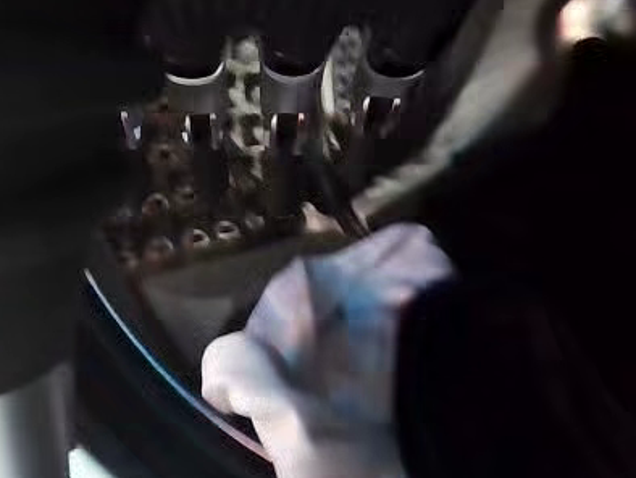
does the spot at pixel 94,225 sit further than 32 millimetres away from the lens yes
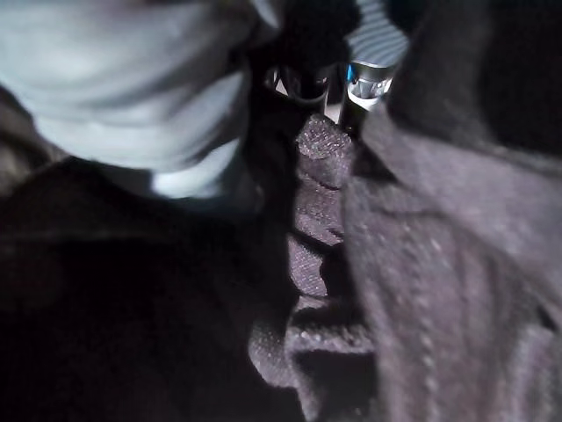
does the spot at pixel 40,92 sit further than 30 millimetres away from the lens yes
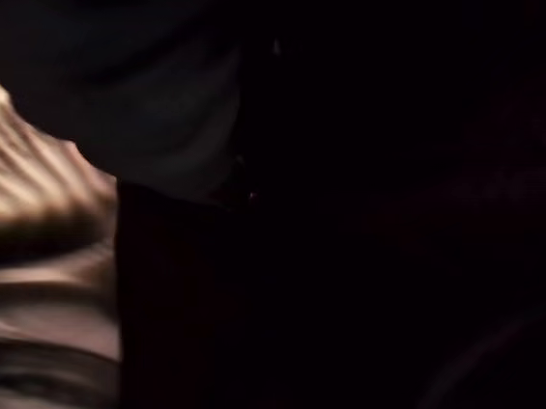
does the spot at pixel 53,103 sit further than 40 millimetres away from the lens yes
